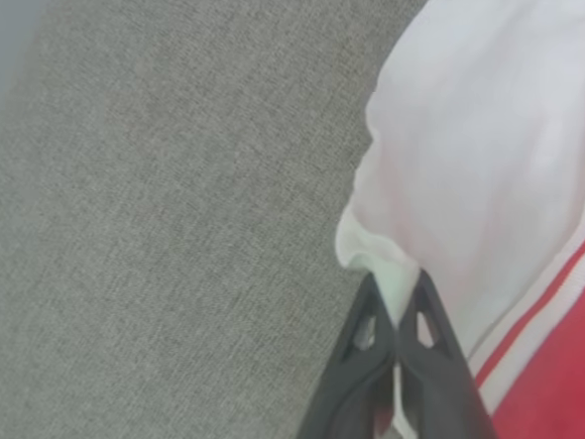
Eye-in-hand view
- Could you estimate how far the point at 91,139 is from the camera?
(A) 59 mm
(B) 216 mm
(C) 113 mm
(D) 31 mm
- B
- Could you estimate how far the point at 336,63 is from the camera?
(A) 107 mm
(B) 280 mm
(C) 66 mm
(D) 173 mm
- D
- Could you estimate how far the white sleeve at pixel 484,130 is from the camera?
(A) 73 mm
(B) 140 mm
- B
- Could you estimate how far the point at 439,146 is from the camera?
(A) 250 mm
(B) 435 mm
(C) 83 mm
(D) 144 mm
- D
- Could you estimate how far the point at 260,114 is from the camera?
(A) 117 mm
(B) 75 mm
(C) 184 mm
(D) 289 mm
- C
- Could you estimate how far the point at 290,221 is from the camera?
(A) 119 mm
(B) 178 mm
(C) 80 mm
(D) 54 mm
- B
